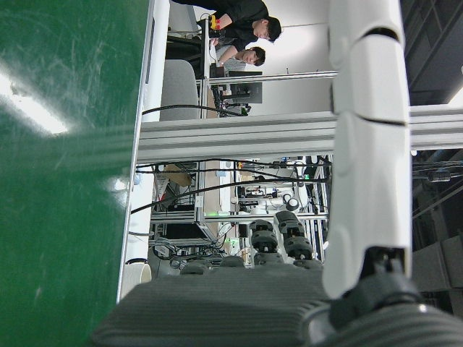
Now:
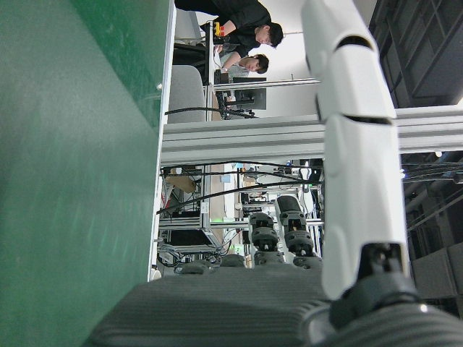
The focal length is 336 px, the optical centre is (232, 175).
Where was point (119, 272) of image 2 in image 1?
[86, 274]
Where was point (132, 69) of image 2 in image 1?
[102, 75]
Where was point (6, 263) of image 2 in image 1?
out of view
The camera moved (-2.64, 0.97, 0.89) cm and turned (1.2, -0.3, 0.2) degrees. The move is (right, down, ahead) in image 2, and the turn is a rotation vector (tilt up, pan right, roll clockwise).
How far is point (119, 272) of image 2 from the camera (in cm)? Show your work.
Match in image 1: (86, 274)
Lens distortion: small
Corrected for the turn = (86, 274) rotated by (-1.2, 0.3, -0.2) degrees = (88, 282)
Parallax in x = 88 - 119 = -31 px
Pixels from centre = 88 - 232 = -144 px
Depth = (focal length * move right - pixels from centre * move ahead) / parallax = (336 * (-2.64) - (-144) * 0.89) / (-31) = (-887.04 - (-128.16)) / (-31) = -758.88 / (-31) = 24.5 cm
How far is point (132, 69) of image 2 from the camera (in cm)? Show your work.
Match in image 1: (102, 75)
Lens distortion: small
Corrected for the turn = (102, 75) rotated by (-1.2, 0.3, -0.2) degrees = (104, 83)
Parallax in x = 104 - 132 = -28 px
Pixels from centre = 104 - 232 = -128 px
Depth = (focal length * move right - pixels from centre * move ahead) / parallax = (336 * (-2.64) - (-128) * 0.89) / (-28) = (-887.04 - (-113.92)) / (-28) = -773.12 / (-28) = 27.6 cm
